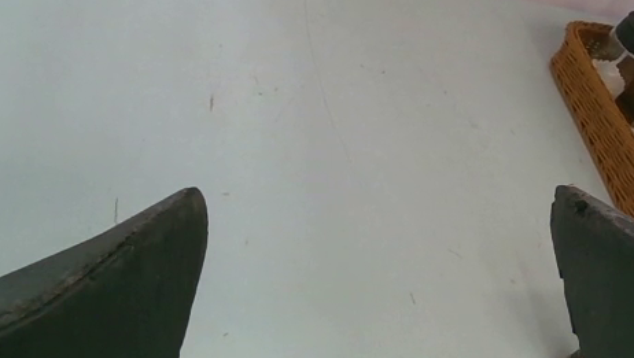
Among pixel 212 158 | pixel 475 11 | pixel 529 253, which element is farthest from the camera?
pixel 475 11

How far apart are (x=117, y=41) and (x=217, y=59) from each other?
9.1 centimetres

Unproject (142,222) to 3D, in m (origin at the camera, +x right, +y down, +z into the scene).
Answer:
(-0.033, 0.008, 0.120)

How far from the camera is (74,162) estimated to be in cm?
47.8

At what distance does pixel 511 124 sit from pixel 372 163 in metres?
0.200

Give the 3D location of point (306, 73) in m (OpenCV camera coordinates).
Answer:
(-0.009, -0.110, 0.609)

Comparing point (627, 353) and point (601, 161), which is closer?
point (627, 353)

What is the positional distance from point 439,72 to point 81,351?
0.627 meters

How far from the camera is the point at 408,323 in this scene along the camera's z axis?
473mm

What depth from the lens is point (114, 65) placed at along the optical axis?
21.44 inches

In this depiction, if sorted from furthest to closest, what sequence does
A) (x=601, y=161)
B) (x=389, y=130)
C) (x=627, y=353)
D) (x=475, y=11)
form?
(x=475, y=11) → (x=601, y=161) → (x=389, y=130) → (x=627, y=353)

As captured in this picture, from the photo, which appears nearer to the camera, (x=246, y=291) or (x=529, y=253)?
(x=246, y=291)

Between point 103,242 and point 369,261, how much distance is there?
0.399m

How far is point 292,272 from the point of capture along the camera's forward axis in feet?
1.550

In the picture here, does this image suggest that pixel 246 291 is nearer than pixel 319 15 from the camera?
Yes

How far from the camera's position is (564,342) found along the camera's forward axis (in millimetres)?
502

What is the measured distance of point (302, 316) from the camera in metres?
0.453

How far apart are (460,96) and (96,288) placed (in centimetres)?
60.6

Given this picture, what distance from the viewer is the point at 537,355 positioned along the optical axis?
19.16 inches

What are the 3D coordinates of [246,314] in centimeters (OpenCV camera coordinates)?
(-4.9, 9.7, 44.2)

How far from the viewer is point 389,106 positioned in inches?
24.25

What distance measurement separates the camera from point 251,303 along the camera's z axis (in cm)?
44.9

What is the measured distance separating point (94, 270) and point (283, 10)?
0.597 m
